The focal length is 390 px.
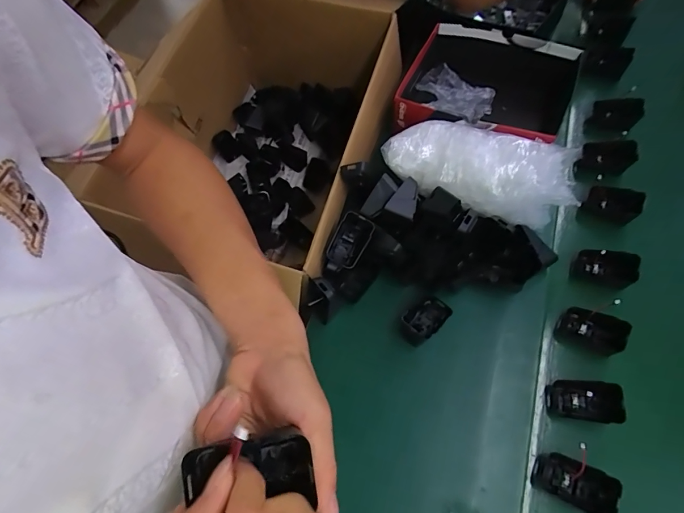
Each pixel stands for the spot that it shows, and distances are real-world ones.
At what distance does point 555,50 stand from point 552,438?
576 millimetres

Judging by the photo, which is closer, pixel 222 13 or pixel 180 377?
pixel 180 377

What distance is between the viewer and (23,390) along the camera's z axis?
0.607 feet

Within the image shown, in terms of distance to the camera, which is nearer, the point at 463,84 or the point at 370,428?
the point at 370,428

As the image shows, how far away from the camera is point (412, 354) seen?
1.684 ft

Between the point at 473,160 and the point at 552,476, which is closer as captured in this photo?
the point at 552,476

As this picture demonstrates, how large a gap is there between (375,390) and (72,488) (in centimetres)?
35.6

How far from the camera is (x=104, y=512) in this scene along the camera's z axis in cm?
21.0

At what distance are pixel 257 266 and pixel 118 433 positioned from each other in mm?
141

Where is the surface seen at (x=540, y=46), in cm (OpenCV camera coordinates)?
(32.1, -34.0, 63.3)

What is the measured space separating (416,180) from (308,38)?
0.463 m

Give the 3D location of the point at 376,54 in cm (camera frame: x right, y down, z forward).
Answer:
(6.4, -37.5, 72.9)

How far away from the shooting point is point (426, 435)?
0.471 m

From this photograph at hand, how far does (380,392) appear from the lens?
1.632ft

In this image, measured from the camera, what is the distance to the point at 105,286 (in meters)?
0.233

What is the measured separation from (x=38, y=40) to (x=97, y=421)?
210 mm

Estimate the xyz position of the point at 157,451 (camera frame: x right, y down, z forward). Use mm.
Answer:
(-112, 119, 238)

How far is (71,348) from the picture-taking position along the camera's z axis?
0.686 feet

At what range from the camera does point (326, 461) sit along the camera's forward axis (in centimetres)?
23.7

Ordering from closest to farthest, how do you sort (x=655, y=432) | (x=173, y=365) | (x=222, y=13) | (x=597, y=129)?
(x=173, y=365)
(x=655, y=432)
(x=597, y=129)
(x=222, y=13)

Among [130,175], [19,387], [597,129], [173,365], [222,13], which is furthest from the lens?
[222,13]

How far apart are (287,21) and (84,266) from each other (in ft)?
2.483

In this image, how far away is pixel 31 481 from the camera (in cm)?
18.1
